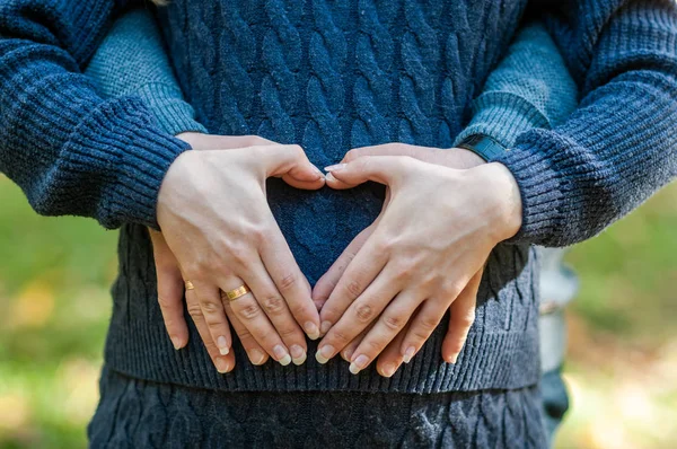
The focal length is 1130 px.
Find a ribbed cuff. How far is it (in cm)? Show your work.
Location: (122, 160)
Opposite edges: (108, 100), (137, 222)
Apparent size = √((137 - 108)² + (222 - 100)²) = 125 px
Actual size ≈ 9.5 cm
Depth = focal length · actual size / apparent size = 1130 · 9.5 / 125 = 85.9 cm
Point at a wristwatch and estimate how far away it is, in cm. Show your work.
Location: (482, 146)
Opposite edges: (460, 141), (507, 150)
Apparent size = √((507 - 460)² + (150 - 141)²) = 48 px
Actual size ≈ 3.8 cm
Depth = focal length · actual size / apparent size = 1130 · 3.8 / 48 = 89.5 cm
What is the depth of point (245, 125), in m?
0.922
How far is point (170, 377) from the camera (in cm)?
91.7
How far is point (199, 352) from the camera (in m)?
0.900
